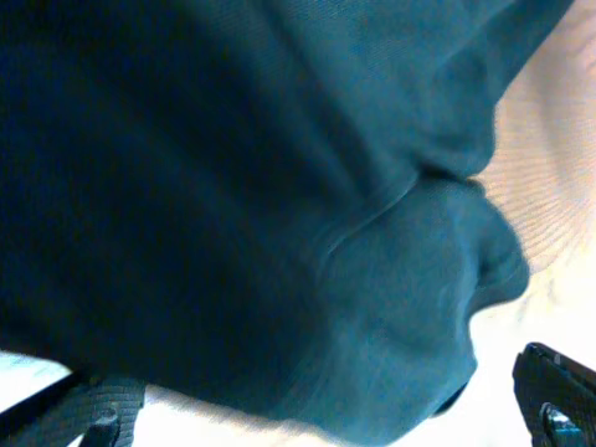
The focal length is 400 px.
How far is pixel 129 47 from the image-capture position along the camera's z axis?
0.089m

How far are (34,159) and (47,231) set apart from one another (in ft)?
0.048

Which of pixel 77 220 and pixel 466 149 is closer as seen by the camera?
pixel 77 220

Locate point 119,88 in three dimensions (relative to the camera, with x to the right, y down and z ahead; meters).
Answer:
(-0.039, -0.029, 0.091)

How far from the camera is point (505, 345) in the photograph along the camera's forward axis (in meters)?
0.285

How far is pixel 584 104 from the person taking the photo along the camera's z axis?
33.9 centimetres

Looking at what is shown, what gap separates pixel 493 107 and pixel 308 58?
0.448 ft

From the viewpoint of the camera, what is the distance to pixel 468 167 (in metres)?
0.197

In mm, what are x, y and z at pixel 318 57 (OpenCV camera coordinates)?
(6, -50, 122)

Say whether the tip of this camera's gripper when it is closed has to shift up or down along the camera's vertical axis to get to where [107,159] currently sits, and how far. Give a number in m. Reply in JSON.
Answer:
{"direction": "up", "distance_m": 0.048}

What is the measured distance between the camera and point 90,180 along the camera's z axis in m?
0.090

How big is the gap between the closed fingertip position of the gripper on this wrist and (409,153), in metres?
0.099

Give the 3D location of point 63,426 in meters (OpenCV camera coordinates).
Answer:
(-0.039, 0.034, 0.070)

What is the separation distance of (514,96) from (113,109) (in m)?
0.227

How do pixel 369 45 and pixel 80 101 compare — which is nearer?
pixel 80 101

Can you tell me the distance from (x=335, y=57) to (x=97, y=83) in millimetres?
71

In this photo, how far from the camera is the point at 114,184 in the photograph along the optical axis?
93 mm

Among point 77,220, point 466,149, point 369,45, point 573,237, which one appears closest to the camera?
point 77,220

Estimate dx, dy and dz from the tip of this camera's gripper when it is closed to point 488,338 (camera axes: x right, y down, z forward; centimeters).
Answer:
(12.0, 4.3, 16.4)

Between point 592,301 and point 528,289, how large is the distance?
0.273 metres

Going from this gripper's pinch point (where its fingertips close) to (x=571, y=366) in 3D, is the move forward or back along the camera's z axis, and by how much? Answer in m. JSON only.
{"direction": "back", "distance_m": 0.021}

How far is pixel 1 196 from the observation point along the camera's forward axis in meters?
0.081

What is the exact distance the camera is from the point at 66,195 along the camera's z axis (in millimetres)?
88

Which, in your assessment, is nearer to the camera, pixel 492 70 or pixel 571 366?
pixel 571 366

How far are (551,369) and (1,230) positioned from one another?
0.112 meters

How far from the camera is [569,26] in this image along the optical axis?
28.0cm

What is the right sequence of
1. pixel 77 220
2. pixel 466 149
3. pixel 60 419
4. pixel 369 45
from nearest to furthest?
1. pixel 60 419
2. pixel 77 220
3. pixel 369 45
4. pixel 466 149
